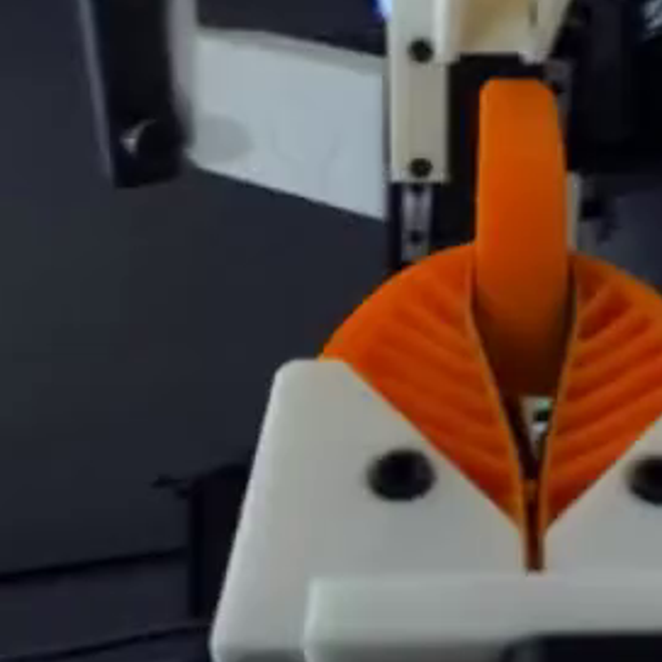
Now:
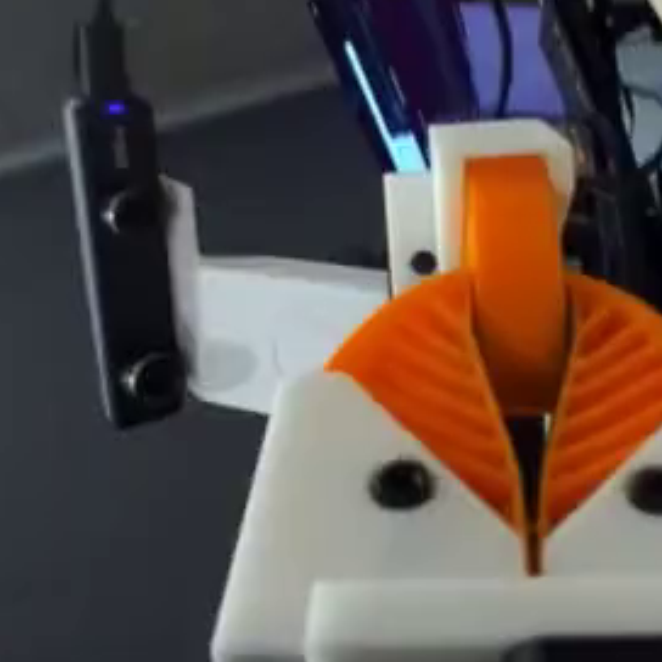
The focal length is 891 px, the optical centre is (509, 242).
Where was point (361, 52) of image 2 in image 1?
out of view
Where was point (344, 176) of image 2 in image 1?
[325, 4]
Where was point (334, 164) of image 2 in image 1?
out of view
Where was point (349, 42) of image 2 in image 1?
out of view
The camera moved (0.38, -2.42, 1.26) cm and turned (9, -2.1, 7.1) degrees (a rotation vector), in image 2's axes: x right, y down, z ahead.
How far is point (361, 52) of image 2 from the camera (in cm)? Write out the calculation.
Match in image 1: out of view, so can't triangulate
Depth by eye ≈ 227.9 cm
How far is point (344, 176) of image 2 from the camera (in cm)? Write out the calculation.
Match in image 1: (325, 4)
Lens distortion: small
Corrected for the turn = (325, 4) rotated by (-9, 2.1, -7.1) degrees = (345, 171)
Shift in y = 171 − 176 = -5 px, too small to triangulate
Depth by eye ≈ 349.2 cm
